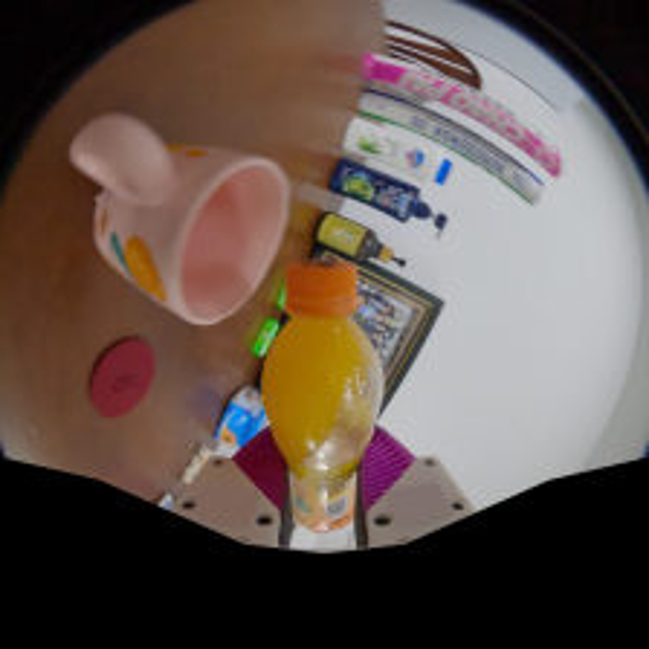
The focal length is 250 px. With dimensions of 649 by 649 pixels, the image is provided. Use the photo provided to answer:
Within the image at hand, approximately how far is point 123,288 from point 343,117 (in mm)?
423

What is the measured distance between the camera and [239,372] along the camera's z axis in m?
0.517

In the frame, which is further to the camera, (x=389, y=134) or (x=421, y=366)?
(x=421, y=366)

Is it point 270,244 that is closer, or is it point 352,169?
point 270,244

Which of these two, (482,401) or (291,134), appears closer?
(291,134)

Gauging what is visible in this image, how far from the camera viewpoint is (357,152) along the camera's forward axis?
40.9 cm

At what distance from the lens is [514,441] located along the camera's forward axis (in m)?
0.686

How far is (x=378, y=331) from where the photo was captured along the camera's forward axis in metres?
0.643

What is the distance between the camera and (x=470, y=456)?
725 mm

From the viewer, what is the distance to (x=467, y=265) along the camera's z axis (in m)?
0.615

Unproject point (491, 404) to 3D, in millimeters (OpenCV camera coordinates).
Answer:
(548, 270, 677)

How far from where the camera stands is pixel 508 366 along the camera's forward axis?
644 millimetres

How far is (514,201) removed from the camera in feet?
1.777

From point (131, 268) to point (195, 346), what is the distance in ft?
0.773

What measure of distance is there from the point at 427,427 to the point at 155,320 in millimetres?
796

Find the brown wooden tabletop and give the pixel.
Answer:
[117, 73]

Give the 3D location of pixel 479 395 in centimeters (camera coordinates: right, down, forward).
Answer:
(49.1, 23.2, 67.8)

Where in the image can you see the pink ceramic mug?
[186, 233]

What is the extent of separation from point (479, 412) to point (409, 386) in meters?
0.283

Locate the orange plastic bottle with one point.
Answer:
(323,404)
